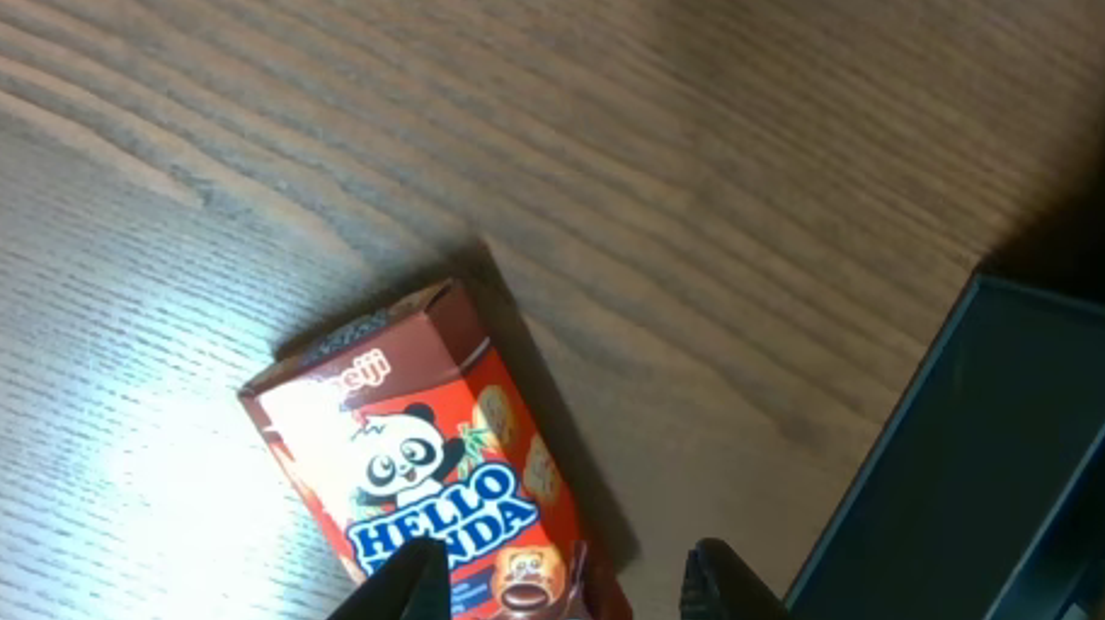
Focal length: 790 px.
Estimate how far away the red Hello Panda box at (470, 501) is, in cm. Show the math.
Physical size ≈ 7.4 cm
Edges: (345, 567), (551, 459)
Size in pixels = √((551 − 345)² + (567 − 459)²) = 233 px
Distance from the camera = focal length × physical size / size in pixels = 790 × 7.4 / 233 = 25.1 cm
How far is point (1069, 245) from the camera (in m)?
0.30
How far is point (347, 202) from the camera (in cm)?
26.3
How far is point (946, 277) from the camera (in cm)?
29.6
